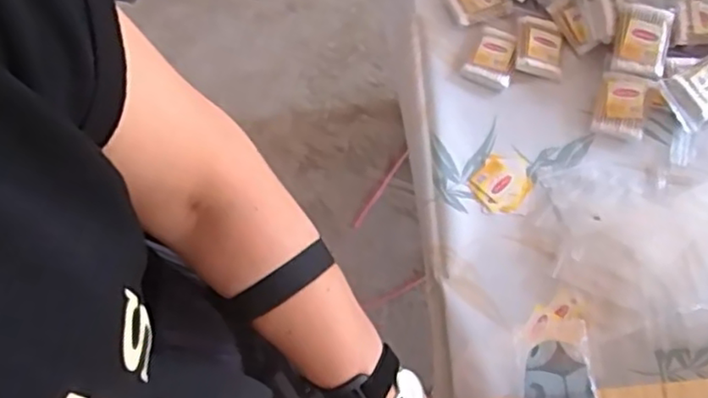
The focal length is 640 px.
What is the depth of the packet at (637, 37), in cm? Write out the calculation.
Endpoints: (648, 4), (635, 75)
True size ≈ 8.0 cm
Size in pixels = sqrt((648 - 635)^2 + (75 - 4)^2) = 72 px
Depth = focal length * true size / size in pixels = 640 * 8.0 / 72 = 71.1 cm
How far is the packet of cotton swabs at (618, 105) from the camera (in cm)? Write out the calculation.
Endpoints: (627, 73), (613, 138)
True size ≈ 7.4 cm
Size in pixels = sqrt((627 - 613)^2 + (138 - 73)^2) = 66 px
Depth = focal length * true size / size in pixels = 640 * 7.4 / 66 = 71.8 cm
